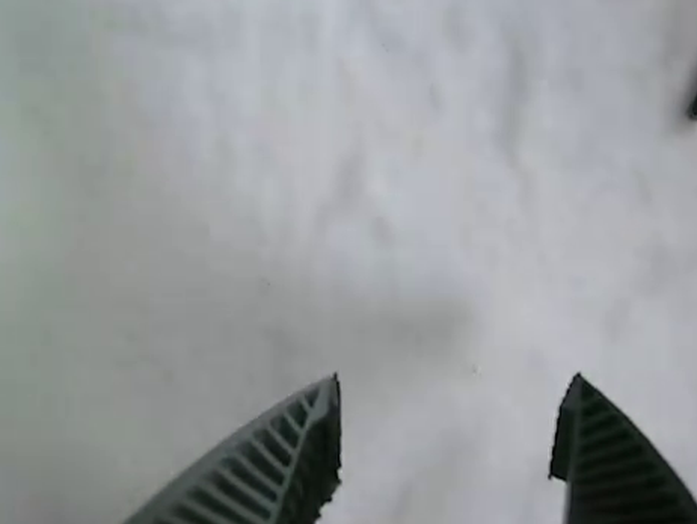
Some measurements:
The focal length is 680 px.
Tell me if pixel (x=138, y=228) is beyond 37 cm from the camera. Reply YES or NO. NO
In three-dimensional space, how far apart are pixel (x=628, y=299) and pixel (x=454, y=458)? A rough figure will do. Between pixel (x=628, y=299) and pixel (x=454, y=458), the distance is 5 cm.
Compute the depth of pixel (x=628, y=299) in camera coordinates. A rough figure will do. Along the camera's viewing axis, pixel (x=628, y=299) is 14 cm out.
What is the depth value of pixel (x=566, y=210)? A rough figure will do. The depth of pixel (x=566, y=210) is 15 cm.
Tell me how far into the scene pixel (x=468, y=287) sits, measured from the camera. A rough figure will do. Along the camera's viewing axis, pixel (x=468, y=287) is 15 cm out.
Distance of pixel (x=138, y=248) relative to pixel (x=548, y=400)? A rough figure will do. Measured in 3D, the distance from pixel (x=548, y=400) to pixel (x=138, y=248) is 10 cm.
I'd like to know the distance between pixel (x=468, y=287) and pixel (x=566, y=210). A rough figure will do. Pixel (x=468, y=287) and pixel (x=566, y=210) are 3 cm apart.
